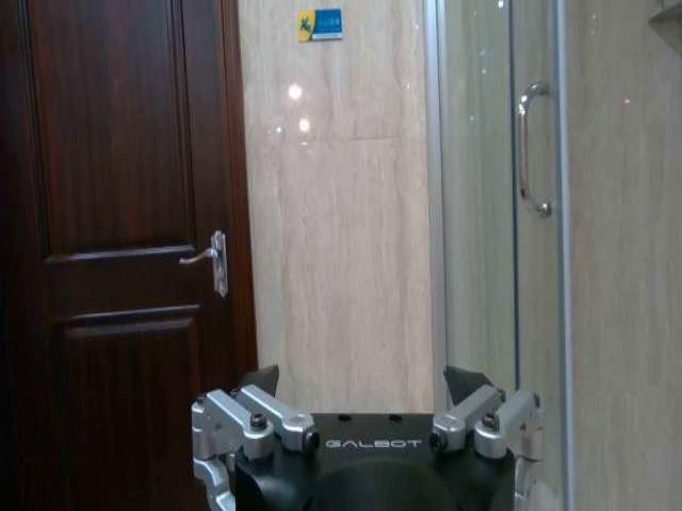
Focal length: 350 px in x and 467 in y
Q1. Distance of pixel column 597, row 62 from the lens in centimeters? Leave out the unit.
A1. 97.2

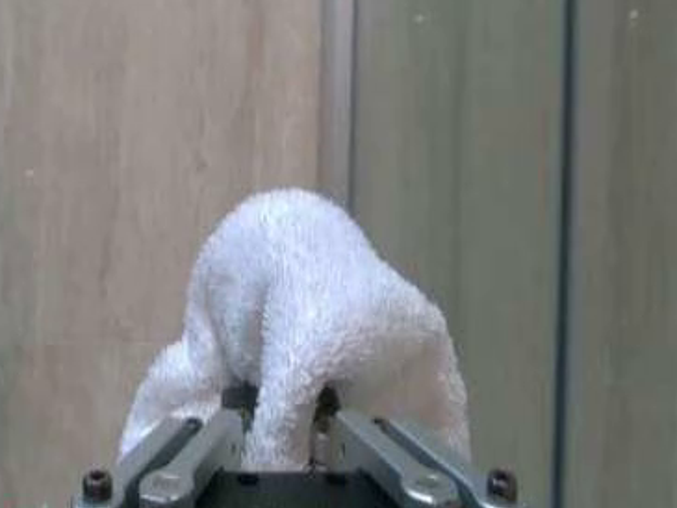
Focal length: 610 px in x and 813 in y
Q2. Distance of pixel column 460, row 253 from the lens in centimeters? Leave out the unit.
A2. 50.4

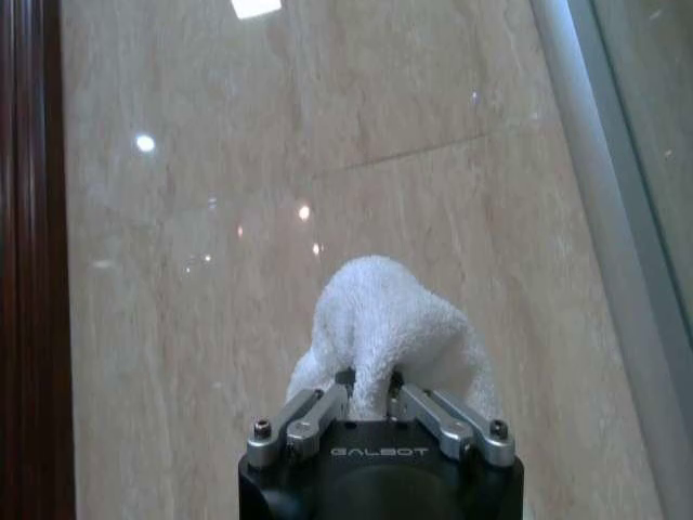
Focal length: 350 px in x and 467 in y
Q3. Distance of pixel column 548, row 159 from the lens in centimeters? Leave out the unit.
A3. 34.4

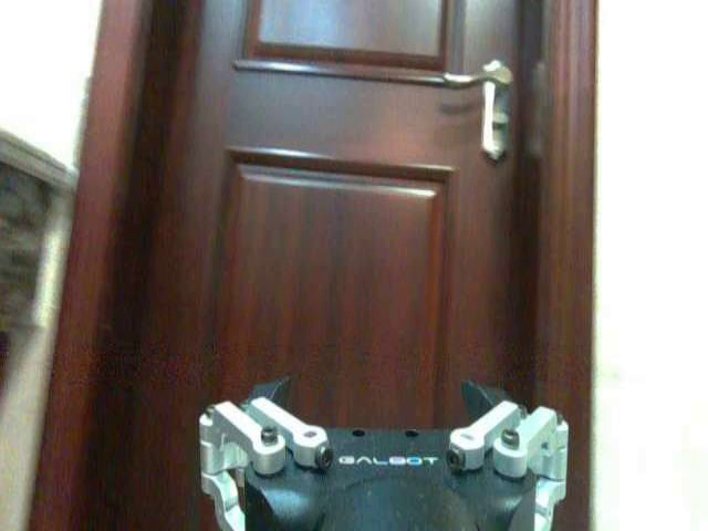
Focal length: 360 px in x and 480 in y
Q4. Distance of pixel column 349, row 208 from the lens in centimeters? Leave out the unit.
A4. 68.3

